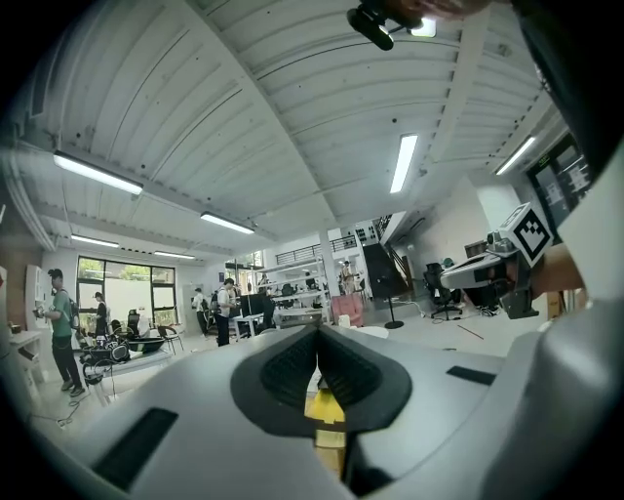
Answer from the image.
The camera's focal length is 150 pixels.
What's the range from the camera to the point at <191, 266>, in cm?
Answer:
Around 451.9 cm.
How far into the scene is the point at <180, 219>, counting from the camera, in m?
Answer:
Around 2.410 m.
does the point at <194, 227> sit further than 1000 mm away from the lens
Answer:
Yes.
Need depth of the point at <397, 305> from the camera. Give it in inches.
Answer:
Around 132.9 in.
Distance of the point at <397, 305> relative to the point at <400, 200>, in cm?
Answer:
Around 270.0 cm.
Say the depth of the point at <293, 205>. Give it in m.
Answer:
Around 3.014 m.
